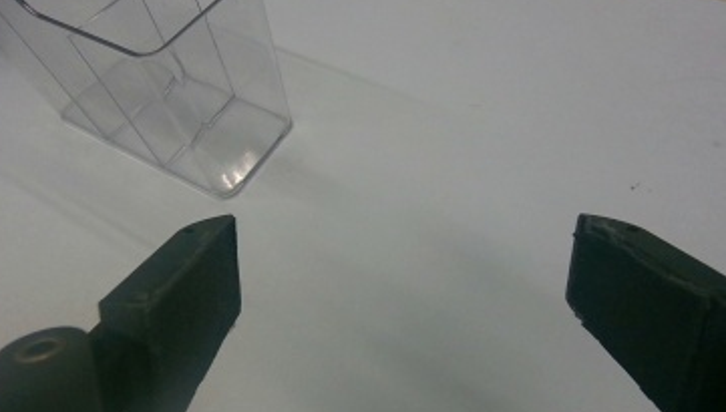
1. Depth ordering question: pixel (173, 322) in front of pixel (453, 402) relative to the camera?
yes
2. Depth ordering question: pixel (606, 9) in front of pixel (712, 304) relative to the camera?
no
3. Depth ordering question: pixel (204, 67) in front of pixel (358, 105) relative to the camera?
yes
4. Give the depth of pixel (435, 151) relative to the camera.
Roughly 22.5 centimeters.
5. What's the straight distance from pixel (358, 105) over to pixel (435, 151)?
Roughly 5.2 centimeters.
